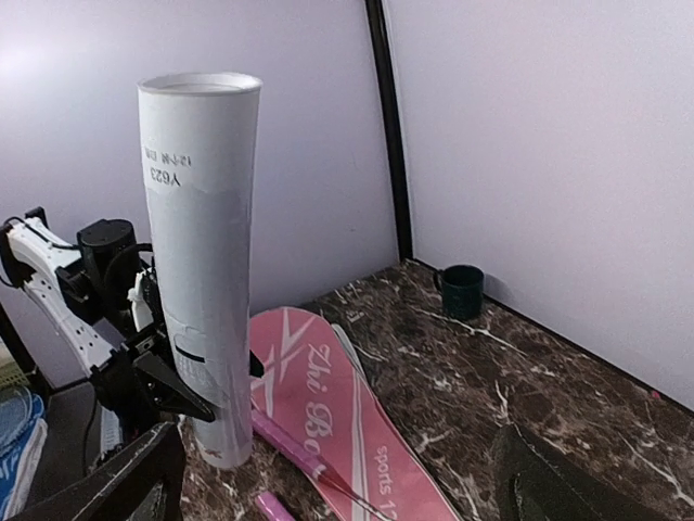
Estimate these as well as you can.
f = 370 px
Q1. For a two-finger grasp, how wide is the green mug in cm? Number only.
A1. 8.6

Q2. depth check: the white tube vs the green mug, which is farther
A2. green mug

